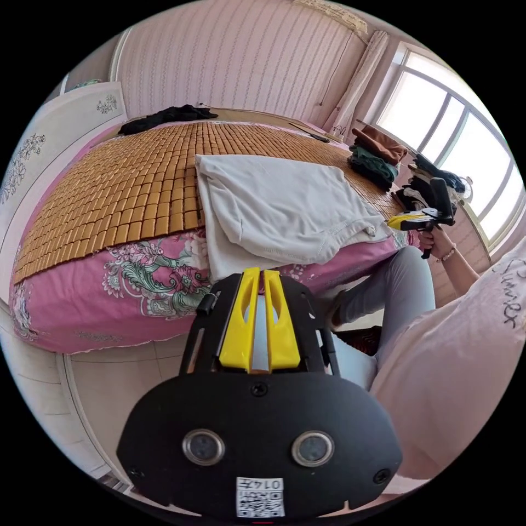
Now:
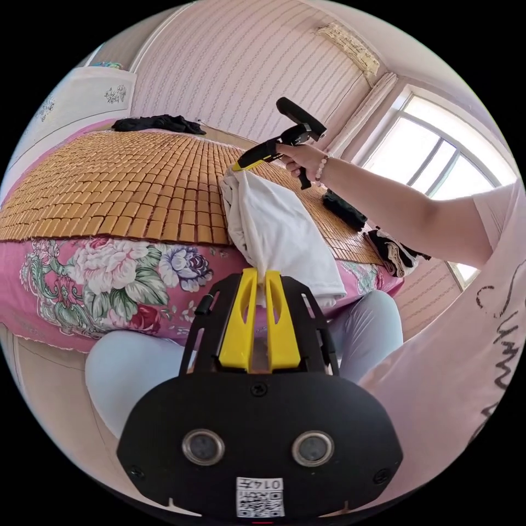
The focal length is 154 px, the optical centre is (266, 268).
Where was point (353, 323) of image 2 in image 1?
[392, 275]
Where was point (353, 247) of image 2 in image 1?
[385, 208]
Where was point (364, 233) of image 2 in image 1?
[392, 193]
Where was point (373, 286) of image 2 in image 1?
[406, 242]
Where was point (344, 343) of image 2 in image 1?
[386, 293]
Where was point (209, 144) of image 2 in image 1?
[230, 127]
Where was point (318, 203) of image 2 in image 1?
[347, 169]
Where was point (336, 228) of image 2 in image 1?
[369, 192]
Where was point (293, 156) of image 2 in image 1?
moved
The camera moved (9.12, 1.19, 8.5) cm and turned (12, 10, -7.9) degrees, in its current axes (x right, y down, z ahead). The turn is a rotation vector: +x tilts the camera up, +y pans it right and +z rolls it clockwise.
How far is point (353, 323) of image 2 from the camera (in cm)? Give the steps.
In image 1: (392, 275)
Lens distortion: too large to triangulate
Depth by eye ≈ 43.5 cm
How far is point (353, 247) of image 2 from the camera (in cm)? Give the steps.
In image 1: (385, 208)
Lens distortion: too large to triangulate
Depth by eye ≈ 52.2 cm
